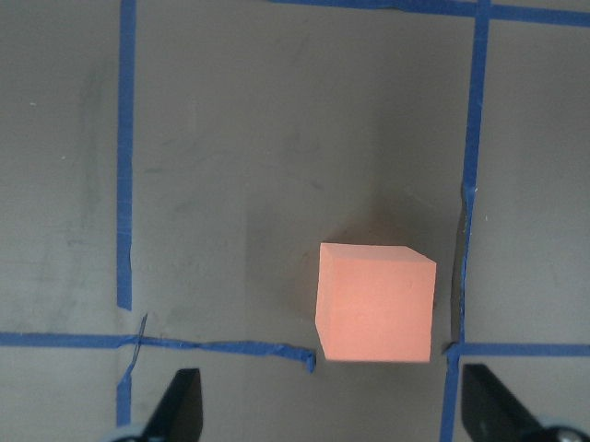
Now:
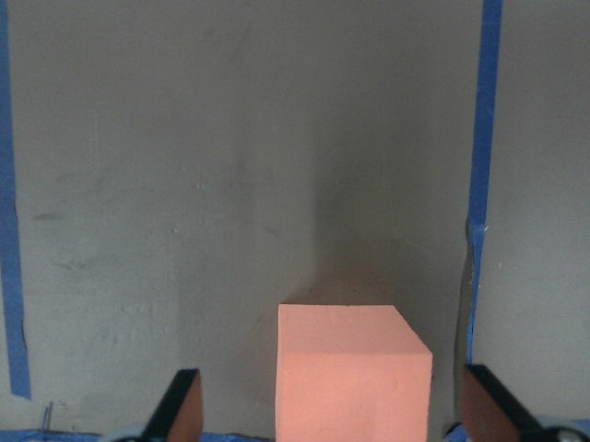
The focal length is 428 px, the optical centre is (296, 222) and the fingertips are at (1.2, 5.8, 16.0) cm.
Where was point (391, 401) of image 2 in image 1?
[407, 296]
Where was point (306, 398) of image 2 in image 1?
[348, 290]
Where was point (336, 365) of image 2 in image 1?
[369, 267]
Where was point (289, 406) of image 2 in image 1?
[337, 297]
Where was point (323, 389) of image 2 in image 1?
[359, 284]
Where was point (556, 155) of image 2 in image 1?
[527, 136]
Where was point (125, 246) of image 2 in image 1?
[210, 194]
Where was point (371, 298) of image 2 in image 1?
[389, 240]
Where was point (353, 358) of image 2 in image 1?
[381, 263]
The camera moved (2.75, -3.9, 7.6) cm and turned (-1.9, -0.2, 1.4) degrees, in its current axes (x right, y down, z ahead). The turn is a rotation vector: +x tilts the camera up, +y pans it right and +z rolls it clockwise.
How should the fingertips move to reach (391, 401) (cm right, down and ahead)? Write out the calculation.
Match in image 1: (407, 296)
Lens distortion: small
Corrected for the turn = (407, 296) rotated by (1.9, 0.2, -1.4) degrees = (410, 279)
Parallax in y = 279 − 401 = -122 px
Pixels from centre = 279 − 222 = 57 px
Depth = (focal length × move down − pixels from centre × move ahead) ÷ parallax = (428 × (-3.9) − 57 × 7.6) ÷ (-122) = (-1669.2 − 433.2) ÷ (-122) = -2102.4 ÷ (-122) = 17.2 cm
Right of the camera = (x − centre x) × depth ÷ focal length = (391 − 296) × 17.2 ÷ 428 = 3.8 cm
Down from the camera = (y − centre y) × depth ÷ focal length = (401 − 222) × 17.2 ÷ 428 = 7.2 cm
From the fingertips = (right, down, depth) − fingertips = (3.8, 7.2, 17.2) − (1.2, 5.8, 16.0) = (2.6, 1.4, 1.2) cm
Is that point where the fingertips would close? maybe
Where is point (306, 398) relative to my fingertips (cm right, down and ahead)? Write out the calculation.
Match in image 1: (348, 290)
Lens distortion: small
Corrected for the turn = (348, 290) rotated by (1.9, 0.2, -1.4) degrees = (351, 274)
Parallax in y = 274 − 398 = -124 px
Pixels from centre = 274 − 222 = 52 px
Depth = (focal length × move down − pixels from centre × move ahead) ÷ parallax = (428 × (-3.9) − 52 × 7.6) ÷ (-124) = (-1669.2 − 395.2) ÷ (-124) = -2064.4 ÷ (-124) = 16.6 cm
Right of the camera = (x − centre x) × depth ÷ focal length = (306 − 296) × 16.6 ÷ 428 = 0.4 cm
Down from the camera = (y − centre y) × depth ÷ focal length = (398 − 222) × 16.6 ÷ 428 = 6.8 cm
From the fingertips = (right, down, depth) − fingertips = (0.4, 6.8, 16.6) − (1.2, 5.8, 16.0) = (-0.8, 1.0, 0.6) cm
Is that point where the fingertips would close? maybe
